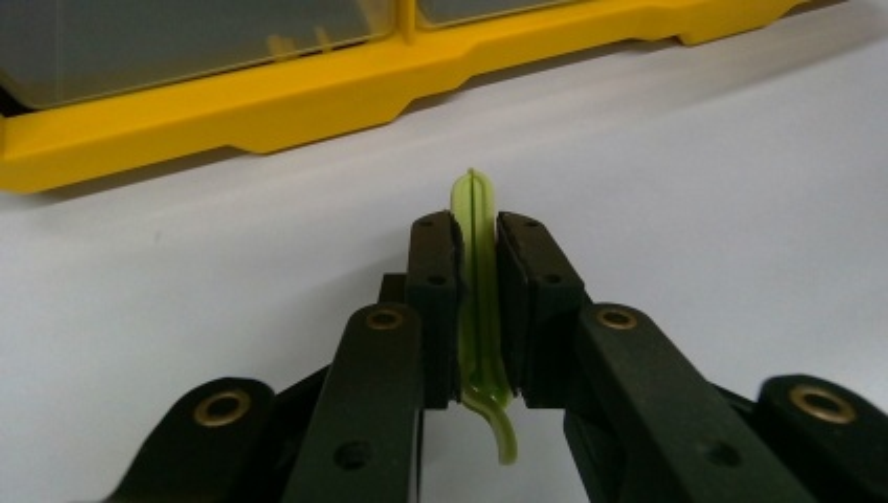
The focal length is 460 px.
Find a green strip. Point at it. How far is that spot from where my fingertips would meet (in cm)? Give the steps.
Where the fingertips would meet: pixel (484, 259), depth ≈ 11.2 cm
Green strip: pixel (484, 388), depth ≈ 9.8 cm
Forward = object depth − fingertip depth = 9.8 − 11.2 = -1.4 cm
Right of the fingertips ≈ -0.1 cm
Down from the fingertips ≈ 2.8 cm
Distance = √(forward² + right² + down²) = √((-1.4)² + (-0.1)² + 2.8²) = 3.1 cm
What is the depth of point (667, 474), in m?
0.05
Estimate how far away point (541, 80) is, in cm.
18.7
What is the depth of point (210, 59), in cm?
13.5
